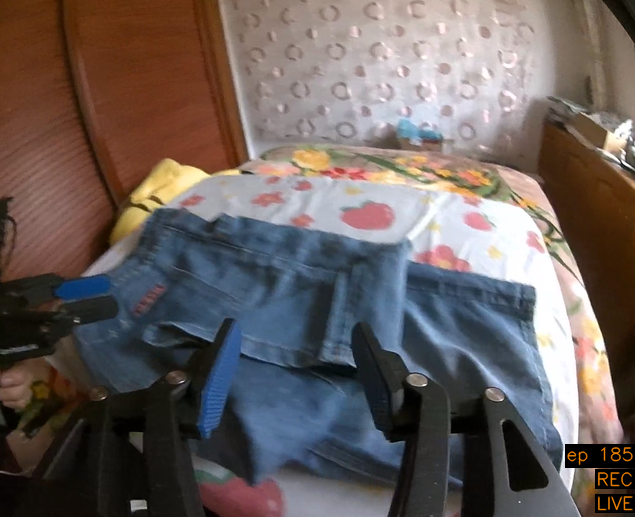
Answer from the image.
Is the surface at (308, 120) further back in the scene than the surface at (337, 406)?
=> yep
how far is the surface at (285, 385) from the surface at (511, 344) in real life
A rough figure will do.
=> 19 cm
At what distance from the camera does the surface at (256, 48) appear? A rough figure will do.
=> 165 cm
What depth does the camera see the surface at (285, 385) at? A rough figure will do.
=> 18 cm
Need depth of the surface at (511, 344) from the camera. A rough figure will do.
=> 18 cm
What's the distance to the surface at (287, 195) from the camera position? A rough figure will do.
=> 45 cm
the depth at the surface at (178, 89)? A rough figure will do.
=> 87 cm
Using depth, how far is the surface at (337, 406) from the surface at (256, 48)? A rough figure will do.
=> 233 cm
